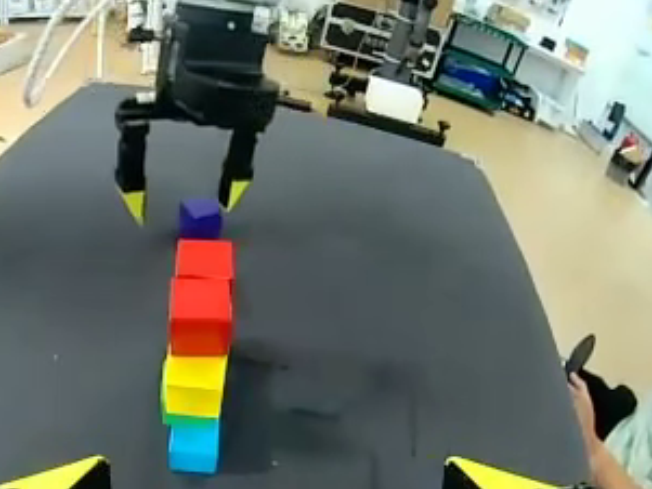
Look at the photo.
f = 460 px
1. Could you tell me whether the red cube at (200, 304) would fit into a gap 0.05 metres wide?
yes
